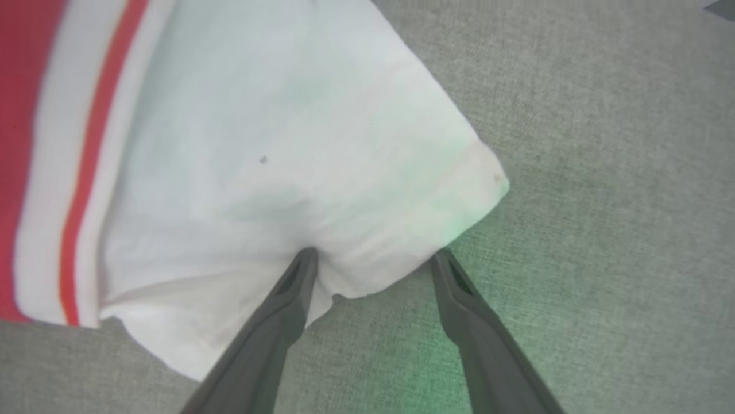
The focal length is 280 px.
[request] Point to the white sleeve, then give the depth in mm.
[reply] x=275, y=144, 104 mm
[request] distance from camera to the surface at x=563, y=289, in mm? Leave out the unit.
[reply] 120
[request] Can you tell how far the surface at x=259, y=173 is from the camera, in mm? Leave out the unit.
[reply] 101
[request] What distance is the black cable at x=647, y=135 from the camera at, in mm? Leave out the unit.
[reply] no black cable visible
